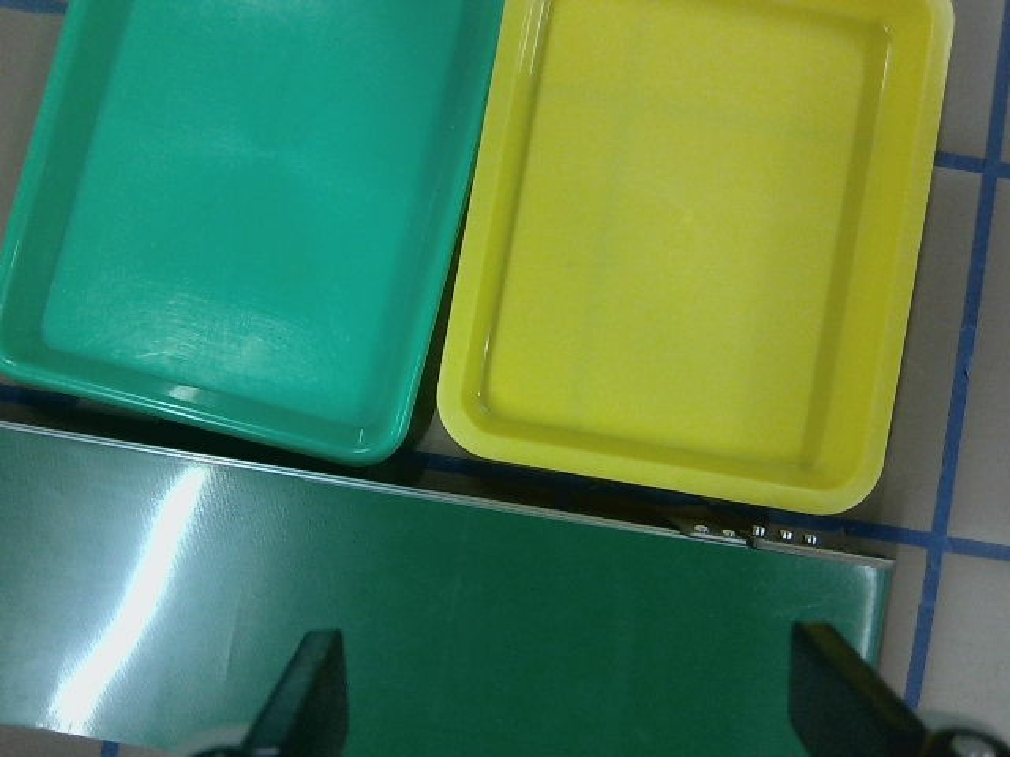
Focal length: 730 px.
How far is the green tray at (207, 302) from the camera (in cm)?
42.1
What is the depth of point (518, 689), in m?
0.380
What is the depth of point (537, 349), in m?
0.450
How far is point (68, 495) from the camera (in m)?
0.377
